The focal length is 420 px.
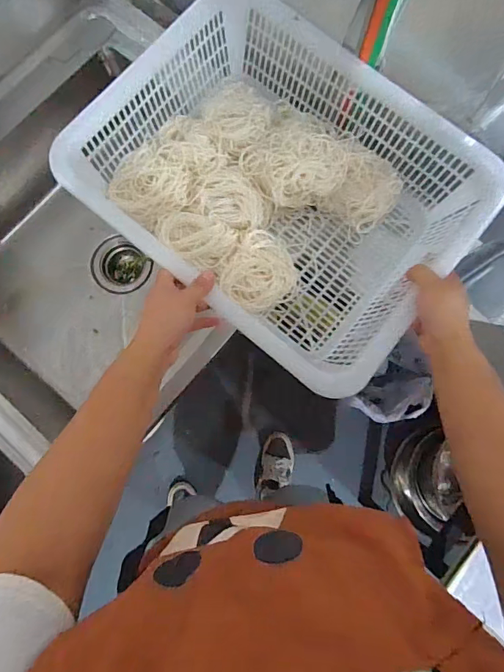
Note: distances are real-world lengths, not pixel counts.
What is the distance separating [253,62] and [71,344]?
0.562m

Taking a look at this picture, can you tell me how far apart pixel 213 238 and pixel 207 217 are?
0.112ft

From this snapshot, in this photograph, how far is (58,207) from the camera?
2.563 ft

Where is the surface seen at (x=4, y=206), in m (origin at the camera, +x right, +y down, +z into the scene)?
(-0.450, -0.236, 0.752)

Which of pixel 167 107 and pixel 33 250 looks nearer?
pixel 167 107

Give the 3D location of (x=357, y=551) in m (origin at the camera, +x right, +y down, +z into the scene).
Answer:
(0.068, 0.137, 0.283)

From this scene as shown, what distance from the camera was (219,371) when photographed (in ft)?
4.469

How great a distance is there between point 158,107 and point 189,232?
179 mm

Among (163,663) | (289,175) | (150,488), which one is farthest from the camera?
(150,488)

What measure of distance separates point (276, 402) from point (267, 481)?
22.8cm

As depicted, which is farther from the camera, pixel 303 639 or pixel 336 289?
pixel 336 289

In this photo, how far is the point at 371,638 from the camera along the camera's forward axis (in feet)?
0.760

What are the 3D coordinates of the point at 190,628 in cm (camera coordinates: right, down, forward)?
(-3.3, 15.8, 24.1)

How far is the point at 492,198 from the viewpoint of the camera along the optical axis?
0.502 m

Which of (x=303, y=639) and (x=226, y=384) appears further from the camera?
(x=226, y=384)

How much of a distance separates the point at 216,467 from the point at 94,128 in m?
1.076

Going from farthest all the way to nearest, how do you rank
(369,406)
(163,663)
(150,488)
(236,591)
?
(150,488)
(369,406)
(236,591)
(163,663)

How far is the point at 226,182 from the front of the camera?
57.6 centimetres

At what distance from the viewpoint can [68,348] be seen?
0.771m

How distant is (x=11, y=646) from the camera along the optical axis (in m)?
0.260

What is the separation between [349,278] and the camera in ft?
1.985

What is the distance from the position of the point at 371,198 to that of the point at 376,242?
64 millimetres

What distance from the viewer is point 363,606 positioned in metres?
0.247
